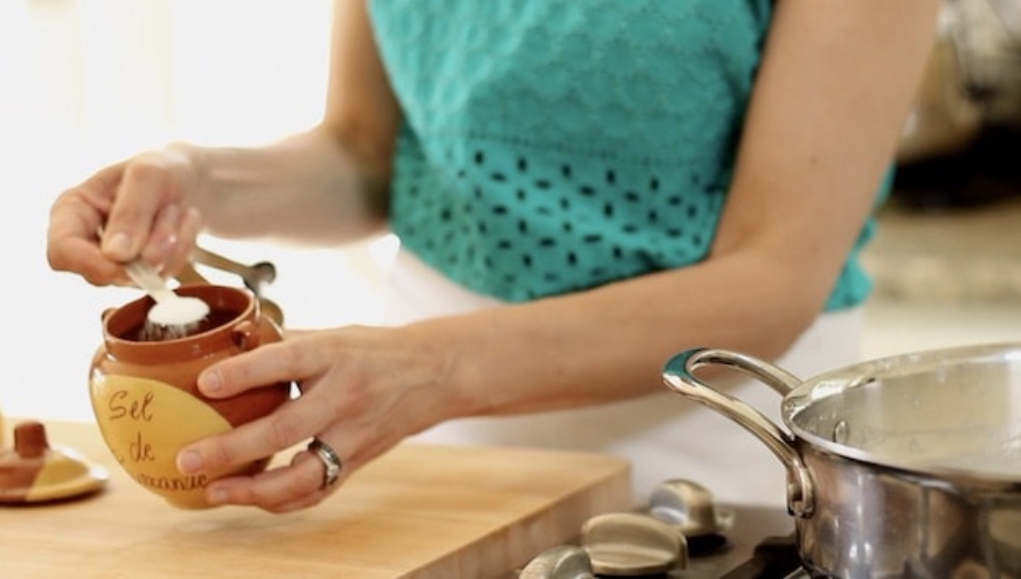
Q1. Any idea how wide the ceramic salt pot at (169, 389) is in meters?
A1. 0.11

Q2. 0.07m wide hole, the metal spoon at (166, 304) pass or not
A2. Yep

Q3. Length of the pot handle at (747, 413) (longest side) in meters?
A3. 0.10

